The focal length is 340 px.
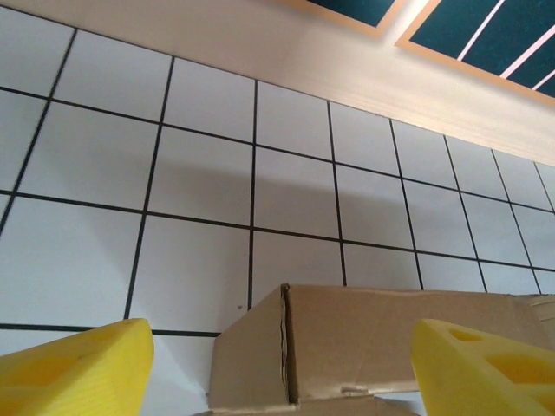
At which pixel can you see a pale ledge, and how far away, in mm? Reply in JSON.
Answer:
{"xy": [347, 69], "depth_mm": 410}

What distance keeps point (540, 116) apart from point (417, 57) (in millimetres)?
235

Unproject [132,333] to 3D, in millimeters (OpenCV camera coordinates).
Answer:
(-35, 30, 83)

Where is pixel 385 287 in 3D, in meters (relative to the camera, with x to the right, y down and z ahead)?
(0.116, 0.082, 0.363)

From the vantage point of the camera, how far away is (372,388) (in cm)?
15.0

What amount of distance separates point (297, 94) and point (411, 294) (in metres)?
0.324

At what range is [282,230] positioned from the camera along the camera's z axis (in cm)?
34.8

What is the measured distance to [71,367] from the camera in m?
0.067

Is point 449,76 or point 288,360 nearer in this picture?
point 288,360

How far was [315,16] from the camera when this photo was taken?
350 millimetres

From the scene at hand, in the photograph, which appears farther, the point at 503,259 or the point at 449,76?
the point at 503,259

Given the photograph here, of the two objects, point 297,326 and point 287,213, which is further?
point 287,213

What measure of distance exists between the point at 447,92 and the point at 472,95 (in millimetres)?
36

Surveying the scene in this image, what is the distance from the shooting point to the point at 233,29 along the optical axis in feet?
1.187

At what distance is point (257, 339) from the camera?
0.184m

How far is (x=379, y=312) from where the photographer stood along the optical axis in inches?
6.70

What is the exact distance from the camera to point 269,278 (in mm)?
321

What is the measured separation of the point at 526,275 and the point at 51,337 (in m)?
0.540
